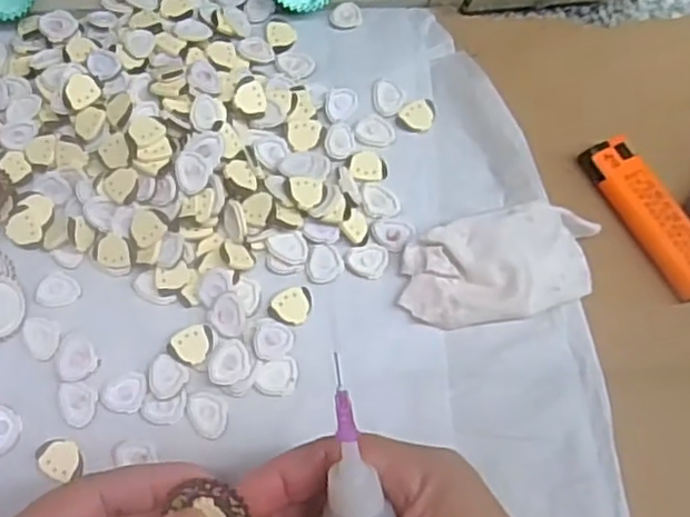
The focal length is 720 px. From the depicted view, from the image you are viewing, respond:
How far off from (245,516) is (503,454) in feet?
0.40

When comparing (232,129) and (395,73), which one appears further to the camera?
(395,73)

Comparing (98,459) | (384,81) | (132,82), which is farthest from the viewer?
(384,81)

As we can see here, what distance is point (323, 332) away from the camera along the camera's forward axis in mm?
328

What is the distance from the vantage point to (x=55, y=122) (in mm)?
327

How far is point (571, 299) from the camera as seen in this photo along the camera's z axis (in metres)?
0.35

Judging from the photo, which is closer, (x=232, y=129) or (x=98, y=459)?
(x=98, y=459)

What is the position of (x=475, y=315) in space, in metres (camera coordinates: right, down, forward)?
(0.052, 0.023, 0.337)

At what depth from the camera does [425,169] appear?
36.8cm

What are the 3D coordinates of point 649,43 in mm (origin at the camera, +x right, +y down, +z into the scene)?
(162, -121, 446)

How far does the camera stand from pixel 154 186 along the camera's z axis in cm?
31.0

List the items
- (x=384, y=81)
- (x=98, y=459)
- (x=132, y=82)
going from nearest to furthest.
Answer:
1. (x=98, y=459)
2. (x=132, y=82)
3. (x=384, y=81)

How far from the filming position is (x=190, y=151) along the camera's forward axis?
31.4cm

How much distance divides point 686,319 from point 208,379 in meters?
0.22

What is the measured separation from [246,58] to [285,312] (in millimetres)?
134

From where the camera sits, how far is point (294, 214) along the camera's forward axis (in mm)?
334

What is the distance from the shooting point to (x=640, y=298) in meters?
0.37

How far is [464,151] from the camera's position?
14.76 inches

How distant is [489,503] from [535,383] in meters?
0.10

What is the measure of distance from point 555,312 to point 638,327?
0.04 m

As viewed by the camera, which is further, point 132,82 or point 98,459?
point 132,82

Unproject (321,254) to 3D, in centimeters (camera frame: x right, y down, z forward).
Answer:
(-1.3, -0.3, 33.8)

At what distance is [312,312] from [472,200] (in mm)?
97
